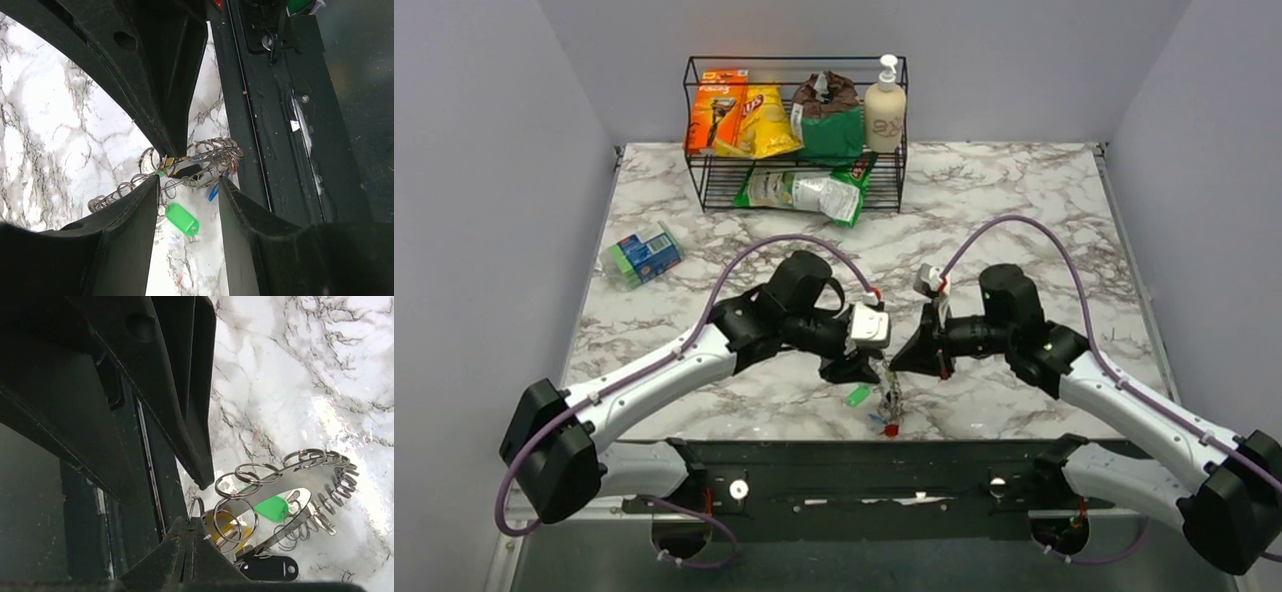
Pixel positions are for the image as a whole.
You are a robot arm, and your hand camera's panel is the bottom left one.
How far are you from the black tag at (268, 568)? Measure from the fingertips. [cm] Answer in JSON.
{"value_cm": 15.5}
